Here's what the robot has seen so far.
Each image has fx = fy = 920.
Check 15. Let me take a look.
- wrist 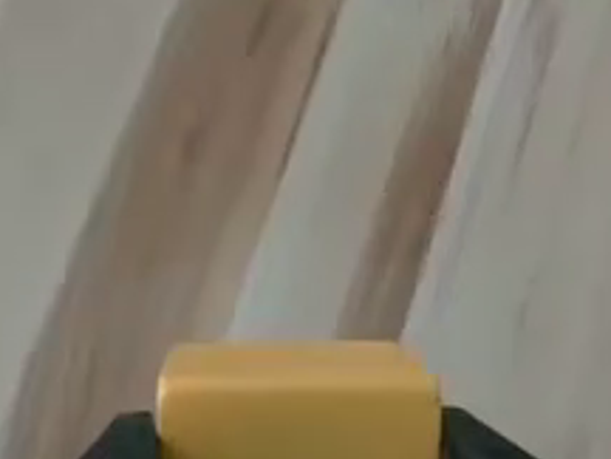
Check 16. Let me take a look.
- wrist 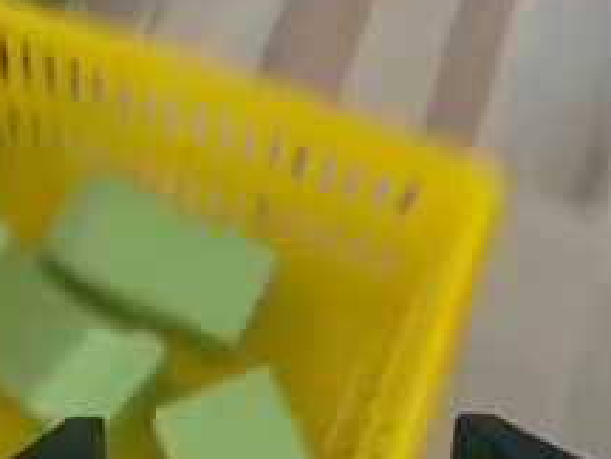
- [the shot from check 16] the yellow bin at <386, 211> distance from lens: 24 cm
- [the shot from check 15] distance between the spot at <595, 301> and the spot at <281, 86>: 11 cm
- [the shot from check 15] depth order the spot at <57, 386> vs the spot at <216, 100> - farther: the spot at <216, 100>
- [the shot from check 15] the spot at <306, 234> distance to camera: 25 cm
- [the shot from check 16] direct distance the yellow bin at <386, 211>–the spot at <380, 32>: 9 cm
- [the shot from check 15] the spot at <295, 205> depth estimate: 25 cm
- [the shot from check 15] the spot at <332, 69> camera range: 27 cm
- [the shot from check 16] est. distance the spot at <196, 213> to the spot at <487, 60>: 11 cm
